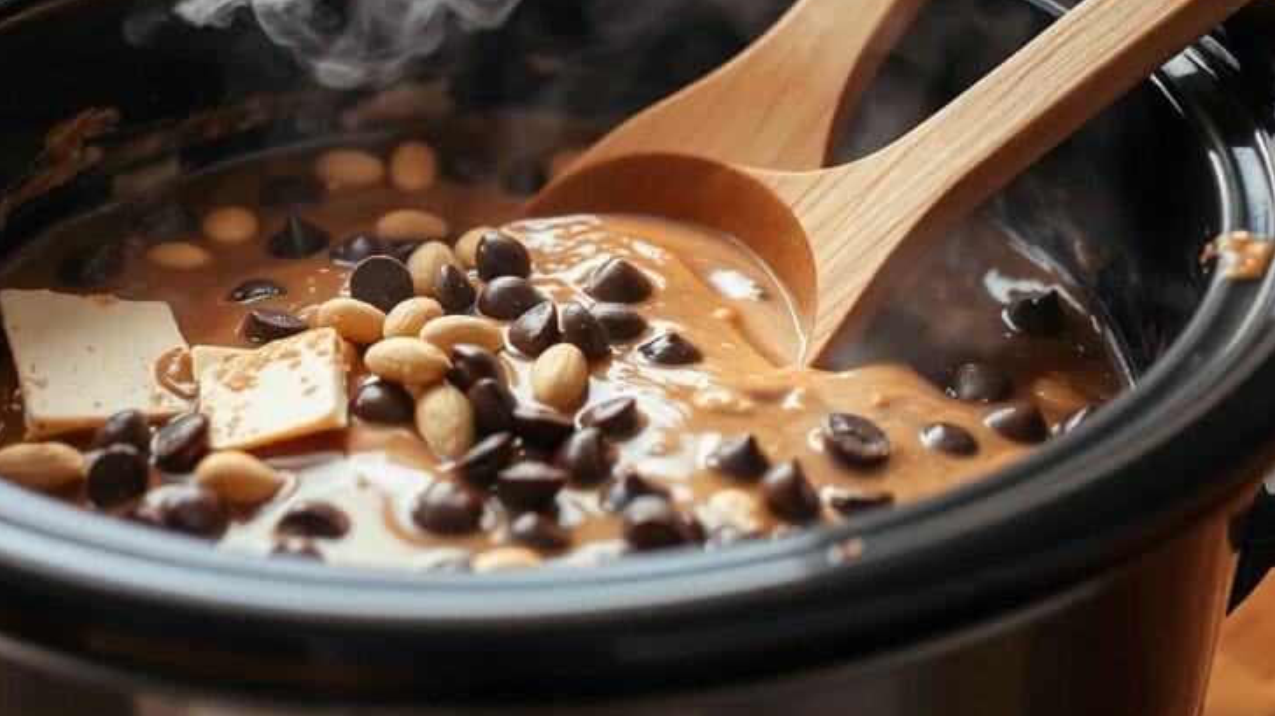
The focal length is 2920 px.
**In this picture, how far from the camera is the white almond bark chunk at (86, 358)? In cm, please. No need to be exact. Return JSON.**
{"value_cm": 59}

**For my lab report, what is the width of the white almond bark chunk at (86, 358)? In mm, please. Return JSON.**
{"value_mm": 37}

